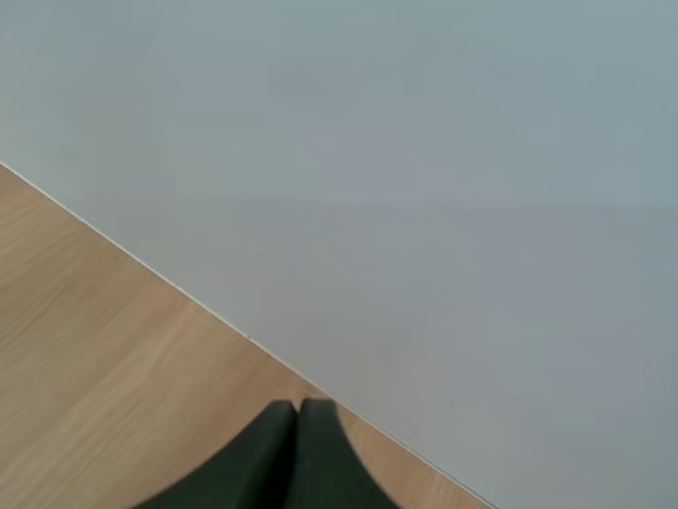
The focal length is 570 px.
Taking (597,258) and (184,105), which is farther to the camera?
(184,105)

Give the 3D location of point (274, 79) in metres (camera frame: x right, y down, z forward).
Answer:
(-0.035, -0.097, 0.317)

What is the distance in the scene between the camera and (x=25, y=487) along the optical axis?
0.391m

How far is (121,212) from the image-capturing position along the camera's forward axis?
19.09 inches

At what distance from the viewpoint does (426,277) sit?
35.1 cm

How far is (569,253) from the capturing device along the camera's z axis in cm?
28.7

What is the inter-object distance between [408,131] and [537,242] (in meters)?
0.089

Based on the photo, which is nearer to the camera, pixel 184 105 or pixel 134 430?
pixel 184 105

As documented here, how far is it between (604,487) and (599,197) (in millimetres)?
235

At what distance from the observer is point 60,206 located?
542 millimetres

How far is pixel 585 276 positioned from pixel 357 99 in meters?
0.151

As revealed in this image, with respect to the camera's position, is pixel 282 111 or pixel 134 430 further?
pixel 134 430

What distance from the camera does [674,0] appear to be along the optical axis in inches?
7.79

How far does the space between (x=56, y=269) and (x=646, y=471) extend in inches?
19.34

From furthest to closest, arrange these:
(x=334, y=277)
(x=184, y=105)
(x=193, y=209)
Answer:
(x=193, y=209), (x=334, y=277), (x=184, y=105)

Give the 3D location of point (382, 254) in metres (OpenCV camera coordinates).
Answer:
(0.028, 0.000, 0.358)

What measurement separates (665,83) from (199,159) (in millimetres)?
285

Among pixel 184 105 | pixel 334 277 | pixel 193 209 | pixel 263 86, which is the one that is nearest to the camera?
pixel 263 86

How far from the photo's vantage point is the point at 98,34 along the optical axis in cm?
36.6

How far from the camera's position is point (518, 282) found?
31.6 centimetres

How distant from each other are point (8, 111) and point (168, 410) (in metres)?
0.282

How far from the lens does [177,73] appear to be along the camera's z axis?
352 millimetres

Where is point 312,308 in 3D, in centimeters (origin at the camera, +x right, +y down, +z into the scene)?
(-2.0, 4.1, 42.9)
